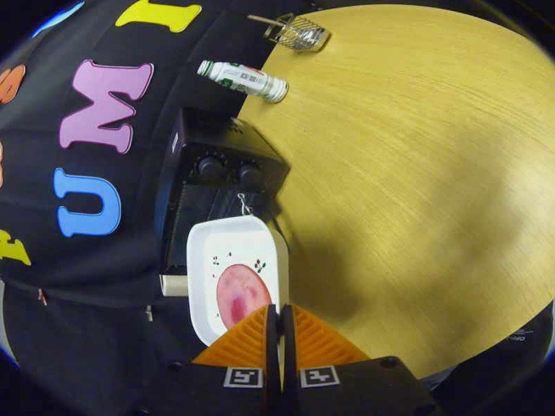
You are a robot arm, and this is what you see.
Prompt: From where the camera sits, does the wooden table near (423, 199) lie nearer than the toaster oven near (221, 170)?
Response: yes

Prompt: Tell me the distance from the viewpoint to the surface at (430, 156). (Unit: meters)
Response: 0.204 meters

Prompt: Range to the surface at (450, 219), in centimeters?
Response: 17.9 centimeters

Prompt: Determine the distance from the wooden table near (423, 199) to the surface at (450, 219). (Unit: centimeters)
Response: 4.1 centimeters

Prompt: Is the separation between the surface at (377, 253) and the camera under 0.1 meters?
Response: no

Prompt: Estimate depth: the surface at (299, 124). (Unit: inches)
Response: 15.8 inches

